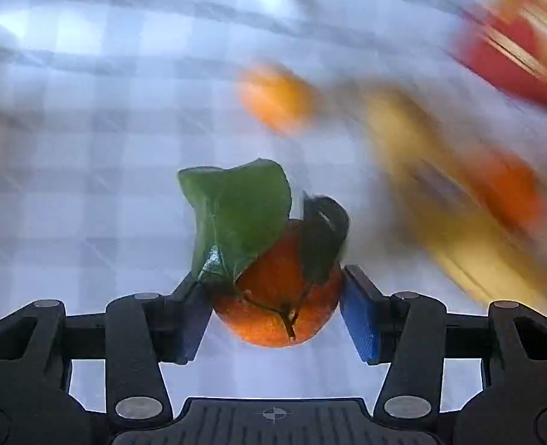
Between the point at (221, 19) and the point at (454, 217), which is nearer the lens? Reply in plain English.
It's the point at (454, 217).
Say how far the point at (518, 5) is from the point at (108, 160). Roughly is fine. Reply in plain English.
Around 29 centimeters.
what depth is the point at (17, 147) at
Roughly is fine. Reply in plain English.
That's 21 centimeters.
